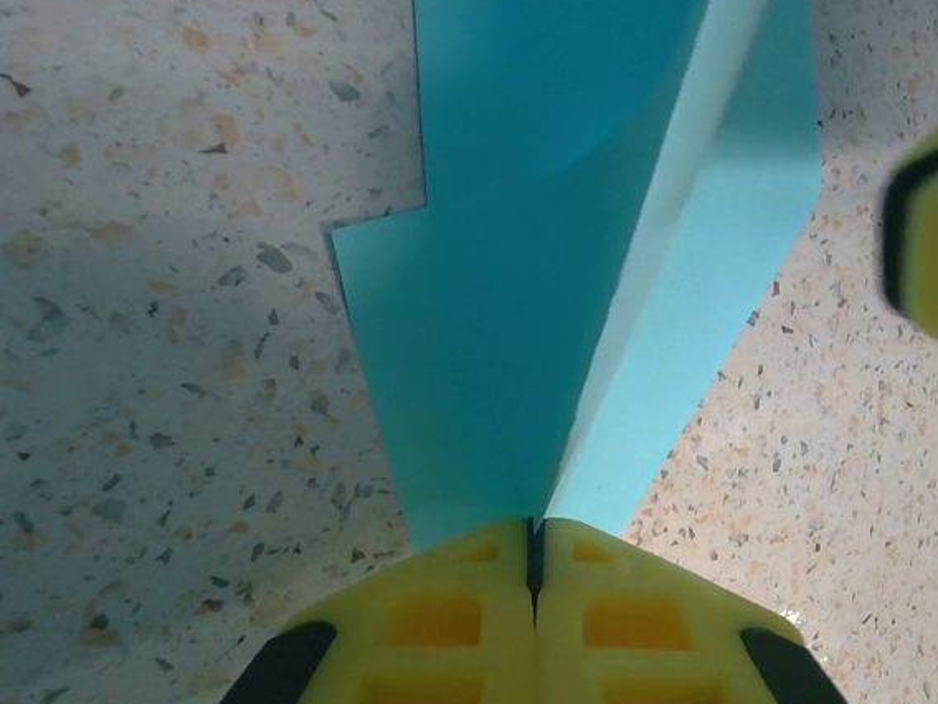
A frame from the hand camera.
Prompt: To aim straight at the sheet near (529, 235), how far up or down in the gripper's own frame should the gripper travel? A rough figure will do. Answer in a sentence.
Response: Seen from the wrist camera, the sheet near (529, 235) sits off the gripper axis vertically, at 36 millimetres up.

Prompt: After going 21 millimetres forward, am I still short of the sheet near (529, 235)? Return a boolean.
Response: true

Prompt: Could you tell me how far to the left or right the sheet near (529, 235) is from the fingers? A rough figure will do. Answer in a sentence.
Response: Relative to the jaws, the side-to-side position of the sheet near (529, 235) is 2 millimetres to the left.

